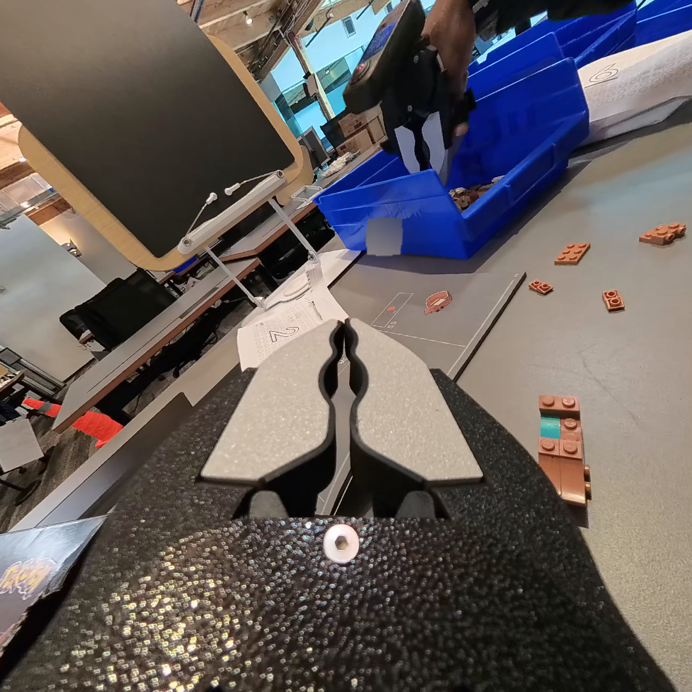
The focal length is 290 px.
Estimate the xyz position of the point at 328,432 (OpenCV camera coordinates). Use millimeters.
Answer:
(-4, 22, 73)

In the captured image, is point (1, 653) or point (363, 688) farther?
point (1, 653)

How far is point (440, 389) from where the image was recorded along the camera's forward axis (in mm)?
87

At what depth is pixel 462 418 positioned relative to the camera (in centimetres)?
7.7

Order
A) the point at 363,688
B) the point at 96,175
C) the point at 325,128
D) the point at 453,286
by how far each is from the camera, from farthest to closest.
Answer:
the point at 325,128 > the point at 96,175 > the point at 453,286 > the point at 363,688

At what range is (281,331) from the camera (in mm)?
392

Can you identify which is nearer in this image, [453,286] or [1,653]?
[1,653]

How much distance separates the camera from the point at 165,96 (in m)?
0.43

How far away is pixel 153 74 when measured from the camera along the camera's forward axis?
423 mm

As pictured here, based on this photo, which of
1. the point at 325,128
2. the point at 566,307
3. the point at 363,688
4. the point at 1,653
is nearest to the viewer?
the point at 363,688

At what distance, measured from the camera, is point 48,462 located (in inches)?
125.85

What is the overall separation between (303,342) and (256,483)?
0.06m

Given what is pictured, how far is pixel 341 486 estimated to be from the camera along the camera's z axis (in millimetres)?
162

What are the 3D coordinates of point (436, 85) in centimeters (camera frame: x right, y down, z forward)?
(9.8, -28.2, 31.4)

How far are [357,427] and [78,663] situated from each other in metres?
0.06

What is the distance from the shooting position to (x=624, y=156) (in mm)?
304

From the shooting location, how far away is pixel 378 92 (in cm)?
28.7

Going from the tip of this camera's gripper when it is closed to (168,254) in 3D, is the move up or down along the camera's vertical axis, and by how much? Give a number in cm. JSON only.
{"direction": "up", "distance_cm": 12.7}

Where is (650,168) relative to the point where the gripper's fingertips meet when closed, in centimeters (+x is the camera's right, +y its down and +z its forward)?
(28.4, -15.4, 12.7)

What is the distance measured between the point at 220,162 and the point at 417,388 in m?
0.53

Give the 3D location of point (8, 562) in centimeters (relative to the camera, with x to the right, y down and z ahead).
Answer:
(-22.4, 14.4, 19.2)

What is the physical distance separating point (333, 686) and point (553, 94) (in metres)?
0.48

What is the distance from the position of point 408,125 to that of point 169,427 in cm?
50.0

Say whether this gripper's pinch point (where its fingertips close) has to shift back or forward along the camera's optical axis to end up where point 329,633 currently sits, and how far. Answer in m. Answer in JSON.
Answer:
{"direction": "back", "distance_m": 0.103}

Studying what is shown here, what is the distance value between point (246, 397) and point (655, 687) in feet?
0.29

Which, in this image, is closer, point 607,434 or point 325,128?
point 607,434

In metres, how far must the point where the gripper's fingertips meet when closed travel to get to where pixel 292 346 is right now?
0.04
